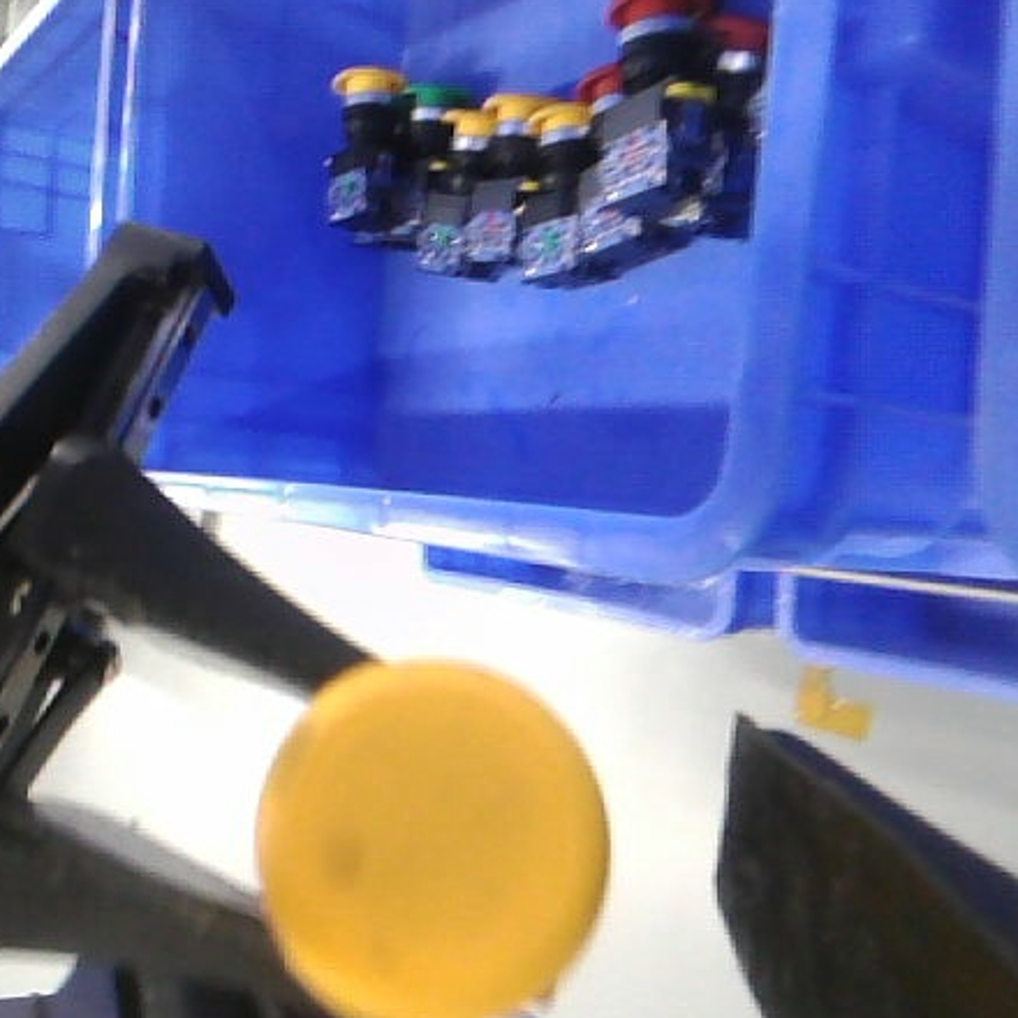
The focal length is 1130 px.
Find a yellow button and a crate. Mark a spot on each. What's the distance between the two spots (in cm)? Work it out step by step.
Yellow button: pixel (431, 810), depth: about 11.0 cm
Crate: pixel (780, 341), depth: about 21.9 cm
Offset in the image plane: about 9.8 cm
Depth offset = 21.9 - 11.0 = 10.9 cm
Total distance = sqrt(offset in the image plane^2 + depth offset^2) = sqrt(9.8^2 + 10.9^2) = 14.7 cm
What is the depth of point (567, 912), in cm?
10.8
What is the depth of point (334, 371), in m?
0.625
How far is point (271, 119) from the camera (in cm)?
60.0
